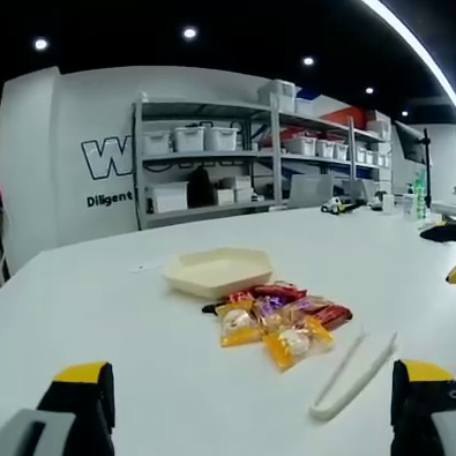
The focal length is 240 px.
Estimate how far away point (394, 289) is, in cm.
38.0
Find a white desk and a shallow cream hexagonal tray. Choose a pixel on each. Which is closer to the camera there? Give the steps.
White desk: pixel (167, 379), depth ≈ 21.7 cm
Shallow cream hexagonal tray: pixel (218, 271), depth ≈ 49.0 cm
Compare the depths: 21.7 < 49.0
Closer: white desk
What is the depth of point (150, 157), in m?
1.890
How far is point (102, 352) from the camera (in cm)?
24.7
